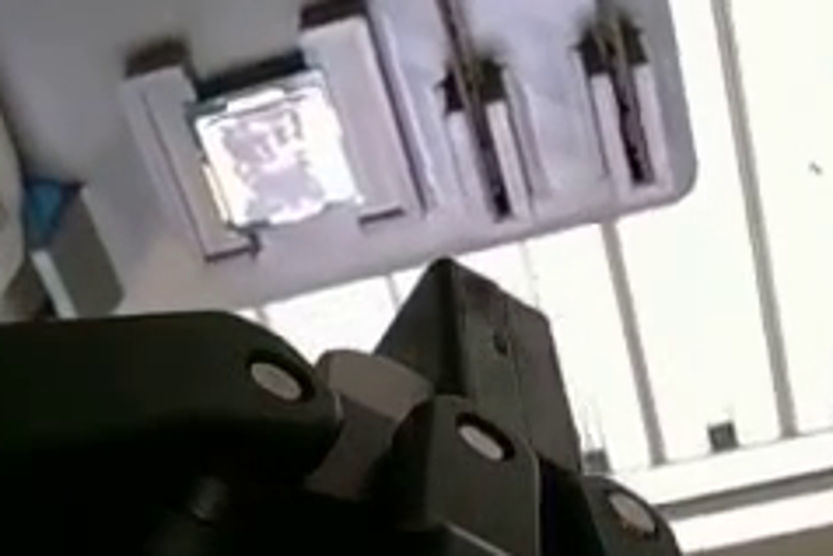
Operator: What would you say the width of the square silver processor is?
Robot: 37 mm
Operator: Report the depth value at the square silver processor.
Robot: 348 mm
